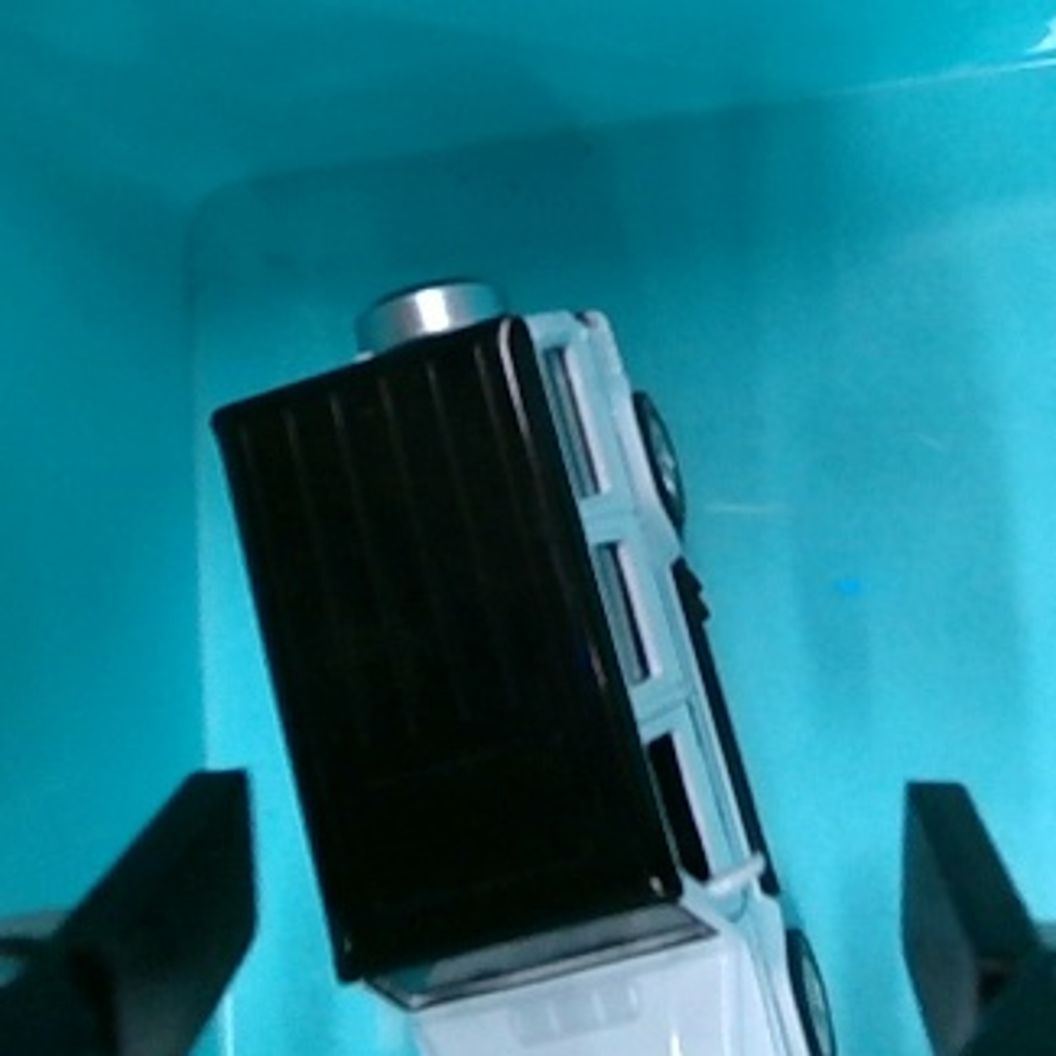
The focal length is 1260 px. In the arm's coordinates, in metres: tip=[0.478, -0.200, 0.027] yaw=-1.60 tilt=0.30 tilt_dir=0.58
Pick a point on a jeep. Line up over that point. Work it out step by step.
Jeep: pixel (476, 651)
Where the gripper would land: (587, 820)
Offset right in the image: about -0.010 m
Offset up in the image: about 0.023 m
Image right, in the arm's axes = (cos(yaw), sin(yaw)) = (cos(-1.60), sin(-1.60)) = (-0.029, -1.000)
Image up, in the arm's axes = (-sin(yaw), cos(yaw)) = (1.000, -0.029)
Move = offset right * image right + offset up * image up = -0.010 * (-0.029, -1.000) + 0.023 * (1.000, -0.029) = (0.023, 0.009) m
Goal = tip + move = (0.478, -0.200) + (0.023, 0.009) = (0.501, -0.191) m
Length of the move = sqrt(0.023^2 + 0.009^2) = 0.025 m
Already lined up (within 0.02 m)? 0.025 >= 0.02, so no
